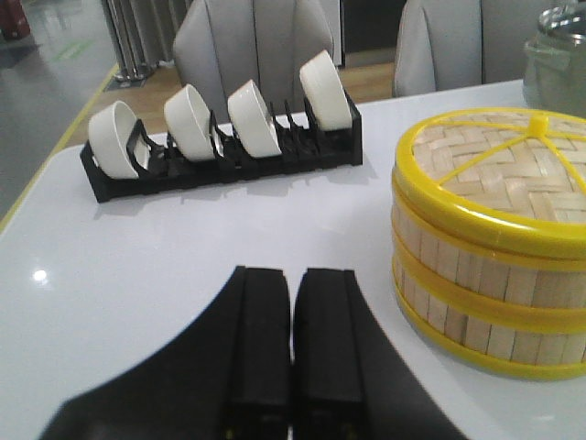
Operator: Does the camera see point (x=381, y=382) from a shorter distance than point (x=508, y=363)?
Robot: yes
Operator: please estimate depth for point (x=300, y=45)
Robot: about 140.0 cm
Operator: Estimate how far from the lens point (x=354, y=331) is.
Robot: about 9.0 cm
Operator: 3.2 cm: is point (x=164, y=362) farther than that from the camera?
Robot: yes
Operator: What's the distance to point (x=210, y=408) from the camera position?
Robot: about 6.6 cm
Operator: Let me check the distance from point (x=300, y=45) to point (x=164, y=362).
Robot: about 141.8 cm
